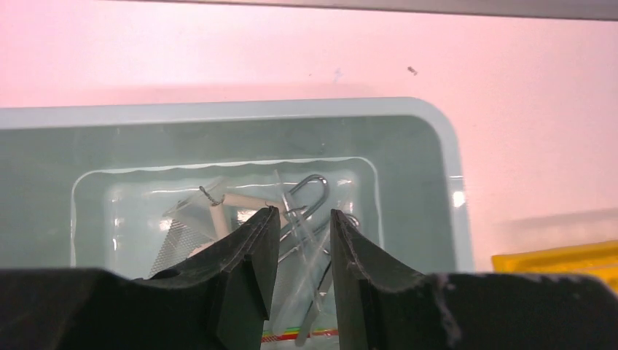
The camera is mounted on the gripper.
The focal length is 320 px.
Query: Quick one: depth of the spot at pixel (577,94)?
[a] 7.6 inches
[b] 3.9 inches
[c] 14.8 inches
Result: c
Query: camera to the spot at pixel (331,300) distance pls
[a] 12.2 inches
[b] 5.8 inches
Result: a
Query: Looking at this photo, what's the depth of the spot at pixel (490,181)?
[a] 13.7 inches
[b] 21.0 inches
Result: a
